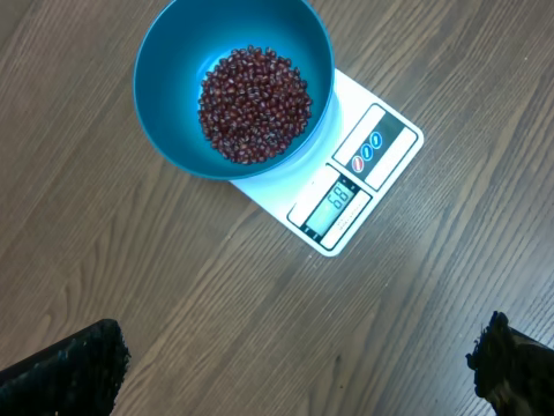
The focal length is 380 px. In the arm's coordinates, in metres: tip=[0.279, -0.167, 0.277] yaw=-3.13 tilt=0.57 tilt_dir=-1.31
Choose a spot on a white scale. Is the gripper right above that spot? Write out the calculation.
White scale: pixel (321, 192)
Spot straight below the gripper: (350, 269)
Gap right in the picture ≈ -0.027 m
Gap up in the picture ≈ 0.074 m
Picture right, in the arm's axes = (cos(yaw), sin(yaw)) = (cos(-3.13), sin(-3.13)) = (-1.000, -0.012)
Picture up, in the arm's axes = (-sin(yaw), cos(yaw)) = (0.012, -1.000)
Move = gap right * picture right + gap up * picture up = -0.027 * (-1.000, -0.012) + 0.074 * (0.012, -1.000) = (0.028, -0.074) m
Target = tip + move = (0.279, -0.167) + (0.028, -0.074) = (0.307, -0.241) m
Distance to move = sqrt(0.028^2 + (-0.074)^2) = 0.079 m
Lined up (within 0.02 m)? 0.079 >= 0.02, so no
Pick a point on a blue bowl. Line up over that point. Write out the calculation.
Blue bowl: pixel (203, 28)
Spot straight below the gripper: (350, 269)
Gap right in the picture ≈ -0.128 m
Gap up in the picture ≈ 0.219 m
Picture right, in the arm's axes = (cos(yaw), sin(yaw)) = (cos(-3.13), sin(-3.13)) = (-1.000, -0.012)
Picture up, in the arm's axes = (-sin(yaw), cos(yaw)) = (0.012, -1.000)
Move = gap right * picture right + gap up * picture up = -0.128 * (-1.000, -0.012) + 0.219 * (0.012, -1.000) = (0.131, -0.217) m
Target = tip + move = (0.279, -0.167) + (0.131, -0.217) = (0.410, -0.384) m
Distance to move = sqrt(0.131^2 + (-0.217)^2) = 0.253 m
Already lined up (within 0.02 m)? 0.253 >= 0.02, so no
